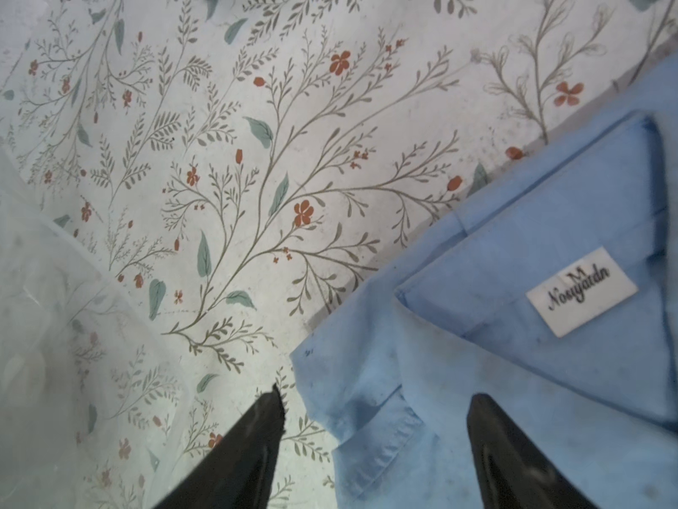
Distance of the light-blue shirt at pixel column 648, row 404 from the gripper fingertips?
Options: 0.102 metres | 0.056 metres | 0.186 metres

0.102 metres

